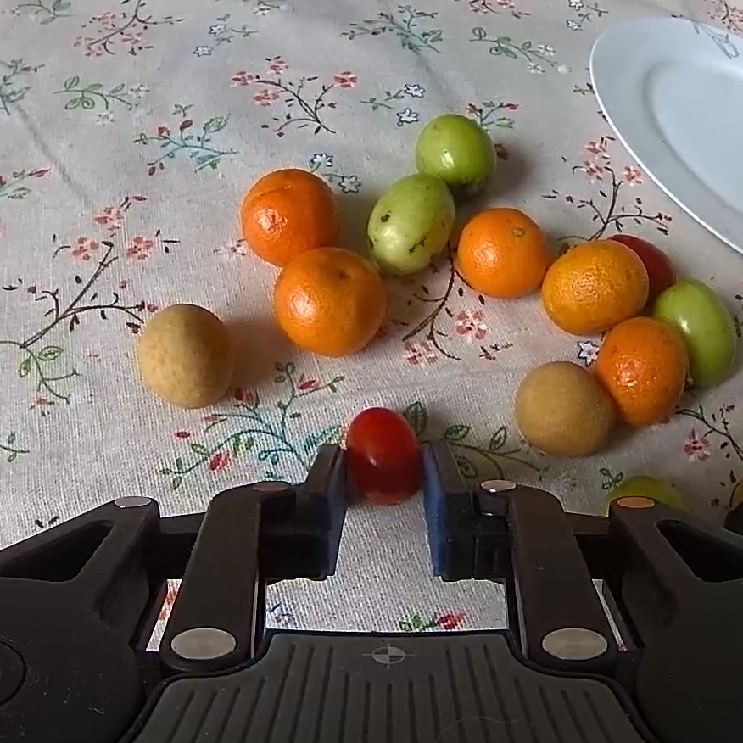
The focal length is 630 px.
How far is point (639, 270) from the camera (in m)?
0.188
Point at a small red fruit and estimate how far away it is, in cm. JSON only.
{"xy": [382, 446], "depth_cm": 15.5}
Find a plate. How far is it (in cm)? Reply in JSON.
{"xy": [740, 136], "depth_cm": 28.4}
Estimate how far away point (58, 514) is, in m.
0.148
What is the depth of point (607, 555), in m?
0.090
